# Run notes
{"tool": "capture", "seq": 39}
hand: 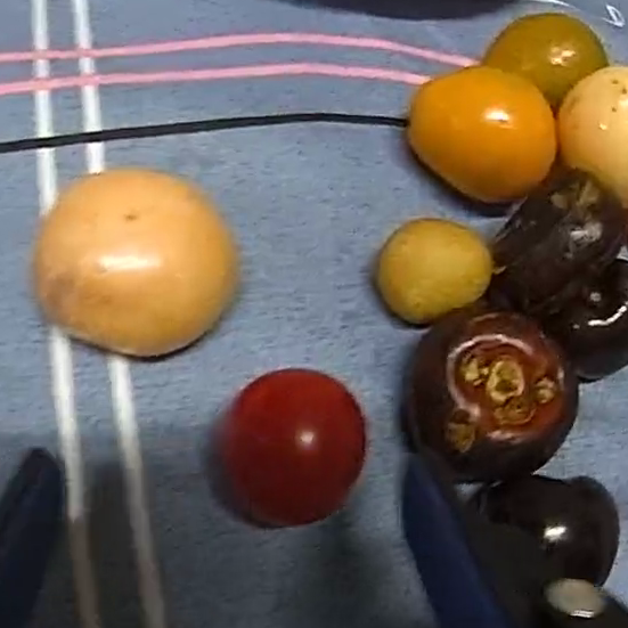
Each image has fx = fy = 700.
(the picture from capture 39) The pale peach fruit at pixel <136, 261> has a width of 4.6 cm.
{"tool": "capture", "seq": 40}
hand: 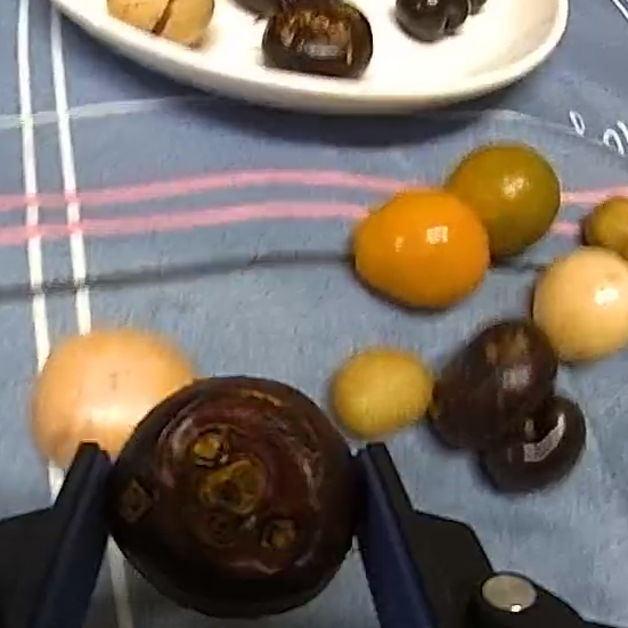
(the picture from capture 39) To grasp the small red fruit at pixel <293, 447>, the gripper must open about 3.1 cm.
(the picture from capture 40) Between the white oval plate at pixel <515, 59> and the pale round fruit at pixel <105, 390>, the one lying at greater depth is the white oval plate.
